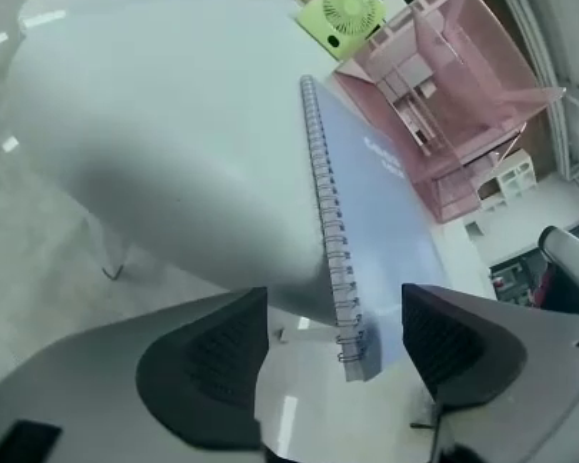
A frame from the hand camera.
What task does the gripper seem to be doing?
Picking up or placing a notebook

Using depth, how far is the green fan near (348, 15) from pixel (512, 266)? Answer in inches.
177.8 inches

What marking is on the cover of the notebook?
There is some small white lettering on the cover.

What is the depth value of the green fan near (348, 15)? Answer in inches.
10.5 inches

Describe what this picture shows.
A two-fingered gripper with dark pads reaches toward a spiral-bound notebook at the edge of a white table, with a green fan and a pink see-through organizer further back.

